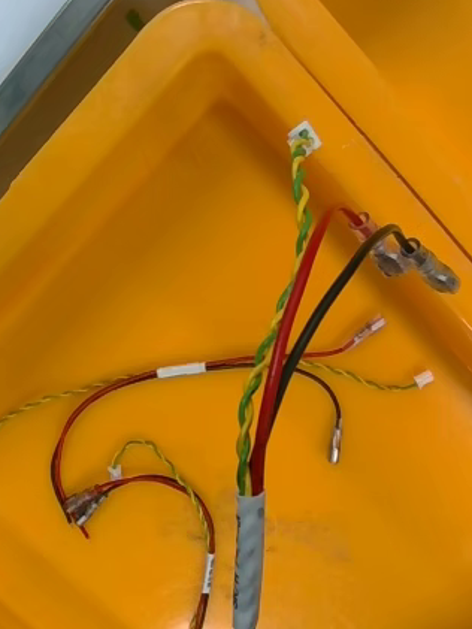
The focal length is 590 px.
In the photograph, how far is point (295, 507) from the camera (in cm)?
28.5

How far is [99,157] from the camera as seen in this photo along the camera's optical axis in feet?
0.641

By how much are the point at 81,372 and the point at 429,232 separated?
169 millimetres

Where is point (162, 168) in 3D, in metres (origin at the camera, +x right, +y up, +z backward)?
(-0.031, 0.062, -0.258)

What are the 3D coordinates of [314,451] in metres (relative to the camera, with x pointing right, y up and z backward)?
(0.038, -0.066, -0.278)

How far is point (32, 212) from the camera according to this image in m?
0.200

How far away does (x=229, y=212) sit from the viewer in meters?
0.260

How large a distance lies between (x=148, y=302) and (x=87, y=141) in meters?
0.091

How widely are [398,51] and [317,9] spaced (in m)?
0.074

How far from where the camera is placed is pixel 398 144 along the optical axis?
189 millimetres

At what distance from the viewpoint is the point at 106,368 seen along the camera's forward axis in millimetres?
277

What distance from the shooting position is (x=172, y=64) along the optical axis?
0.616ft

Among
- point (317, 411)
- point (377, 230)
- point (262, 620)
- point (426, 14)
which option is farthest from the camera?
point (262, 620)

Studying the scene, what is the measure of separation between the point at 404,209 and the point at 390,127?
0.026m

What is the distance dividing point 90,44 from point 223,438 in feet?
0.594

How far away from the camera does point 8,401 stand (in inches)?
11.14

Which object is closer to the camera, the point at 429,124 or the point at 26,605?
the point at 429,124

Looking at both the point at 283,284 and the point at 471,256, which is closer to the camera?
the point at 471,256

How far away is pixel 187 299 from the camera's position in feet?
0.880

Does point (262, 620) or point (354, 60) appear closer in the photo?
point (354, 60)

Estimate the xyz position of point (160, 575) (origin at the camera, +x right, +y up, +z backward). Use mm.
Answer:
(-39, -136, -297)

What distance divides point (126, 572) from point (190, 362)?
0.395 feet

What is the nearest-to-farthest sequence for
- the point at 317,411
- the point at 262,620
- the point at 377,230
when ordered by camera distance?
the point at 377,230 → the point at 317,411 → the point at 262,620
